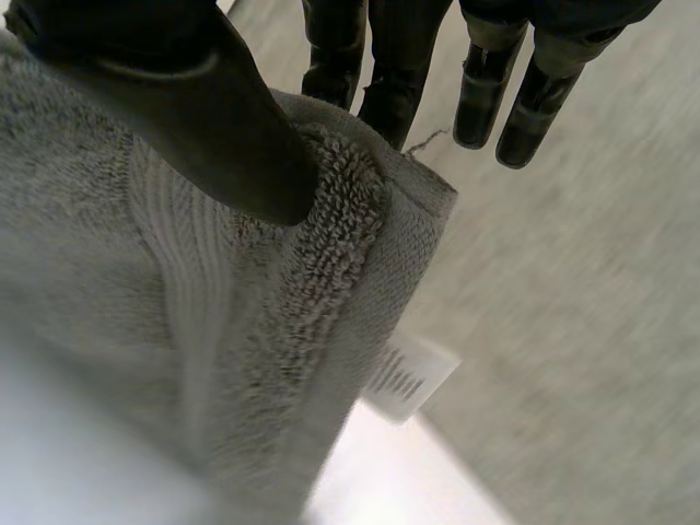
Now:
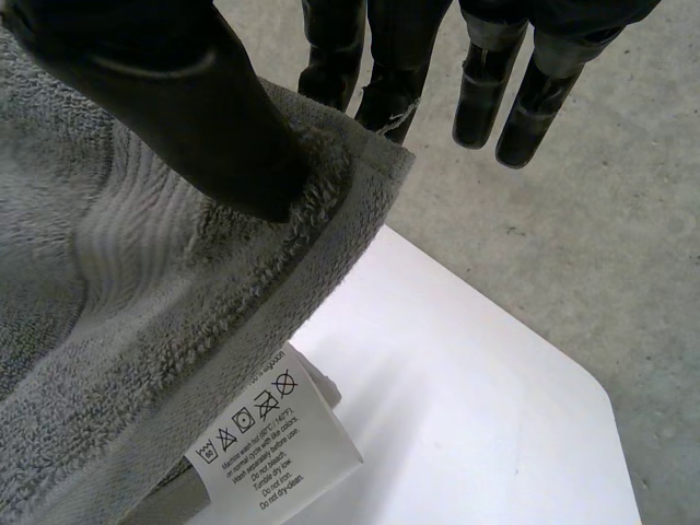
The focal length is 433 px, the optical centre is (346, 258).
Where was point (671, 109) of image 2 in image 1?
[690, 359]
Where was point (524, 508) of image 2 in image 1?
out of view
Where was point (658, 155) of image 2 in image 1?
[676, 399]
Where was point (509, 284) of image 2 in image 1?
[513, 485]
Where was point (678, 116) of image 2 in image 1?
[697, 368]
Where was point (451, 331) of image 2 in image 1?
out of view
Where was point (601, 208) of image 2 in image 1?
[614, 434]
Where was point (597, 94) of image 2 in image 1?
[620, 326]
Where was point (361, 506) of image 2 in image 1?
out of view
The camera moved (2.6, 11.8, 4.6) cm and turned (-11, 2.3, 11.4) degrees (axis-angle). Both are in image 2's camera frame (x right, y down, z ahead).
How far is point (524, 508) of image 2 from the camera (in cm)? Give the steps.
Same point in image 1: out of view, so can't triangulate
Estimated depth ~ 40.0 cm
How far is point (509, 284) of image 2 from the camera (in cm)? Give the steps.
Same point in image 1: (513, 485)
Lens distortion: small
Corrected for the turn = (513, 485) rotated by (11, -2.3, -11.4) degrees = (513, 354)
Disparity in y = 354 - 284 = 70 px
Pixels from centre = 354 - 258 = 96 px
Depth = (focal length * move down - pixels from centre * move ahead) / disparity = (433 * 11.8 - 96 * 4.6) / 70 = (5109.4 - 441.6) / 70 = 4667.8 / 70 = 66.7 cm
